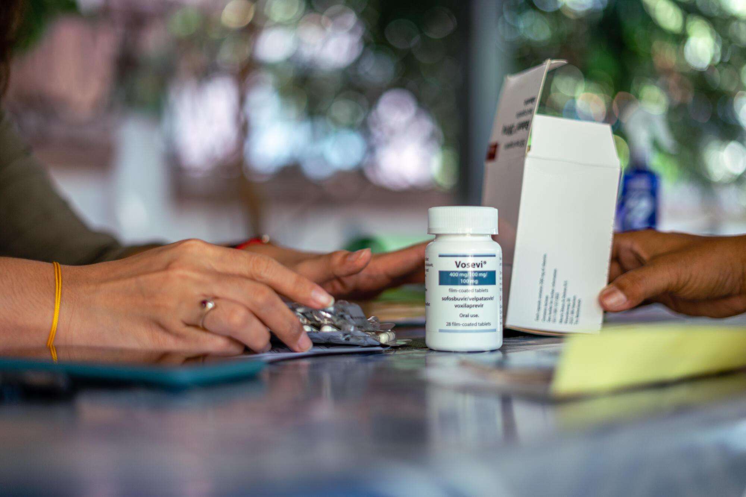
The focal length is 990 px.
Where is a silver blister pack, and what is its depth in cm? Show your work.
Pixel: (343, 325)
Edge pixels: (288, 306), (395, 336)
Size in pixels = sqrt((395 - 288)^2 + (336 - 306)^2) = 111 px
True size ≈ 6.8 cm
Distance = focal length * true size / size in pixels = 990 * 6.8 / 111 = 60.6 cm
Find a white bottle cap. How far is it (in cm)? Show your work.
Pixel: (462, 220)
Edge pixels: (427, 220), (497, 220)
Size in pixels = 497 - 427 = 70 px
True size ≈ 4.0 cm
Distance = focal length * true size / size in pixels = 990 * 4.0 / 70 = 56.6 cm
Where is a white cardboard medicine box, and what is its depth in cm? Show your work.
Pixel: (551, 208)
Edge pixels: (535, 67), (562, 331)
Size in pixels = sqrt((562 - 535)^2 + (331 - 67)^2) = 265 px
True size ≈ 17.3 cm
Distance = focal length * true size / size in pixels = 990 * 17.3 / 265 = 64.6 cm
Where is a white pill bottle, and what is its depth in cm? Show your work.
Pixel: (463, 280)
Edge pixels: (461, 207), (464, 350)
Size in pixels = sqrt((464 - 461)^2 + (350 - 207)^2) = 143 px
True size ≈ 8.3 cm
Distance = focal length * true size / size in pixels = 990 * 8.3 / 143 = 57.5 cm
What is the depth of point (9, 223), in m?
0.876
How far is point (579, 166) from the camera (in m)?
0.643
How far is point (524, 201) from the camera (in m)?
0.630
